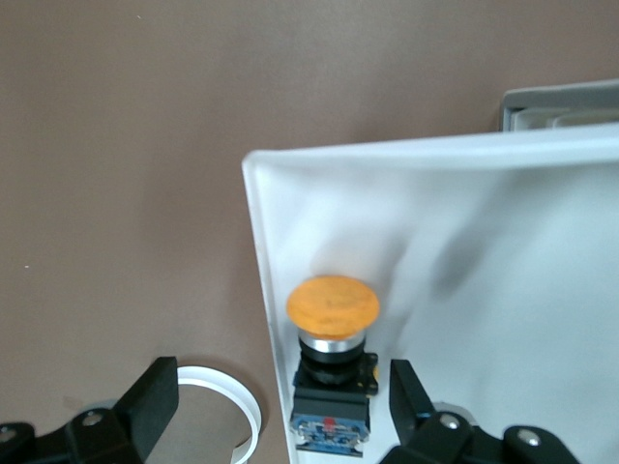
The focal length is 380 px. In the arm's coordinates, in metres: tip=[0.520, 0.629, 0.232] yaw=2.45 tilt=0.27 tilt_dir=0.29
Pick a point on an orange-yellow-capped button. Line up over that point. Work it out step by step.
Orange-yellow-capped button: at (332, 306)
Spot straight below the gripper: (297, 336)
Offset right in the picture: about 0.019 m
Offset up in the picture: about 0.033 m
Picture right, in the arm's axes = (cos(yaw), sin(yaw)) = (cos(2.45), sin(2.45)) = (-0.770, 0.638)
Picture up, in the arm's axes = (-sin(yaw), cos(yaw)) = (-0.638, -0.770)
Move = offset right * picture right + offset up * picture up = 0.019 * (-0.770, 0.638) + 0.033 * (-0.638, -0.770) = (-0.036, -0.013) m
Goal = tip + move = (0.520, 0.629) + (-0.036, -0.013) = (0.484, 0.616) m
Length of the move = sqrt((-0.036)^2 + (-0.013)^2) = 0.038 m
Lined up before moving (within 0.02 m)? 0.038 >= 0.02, so no
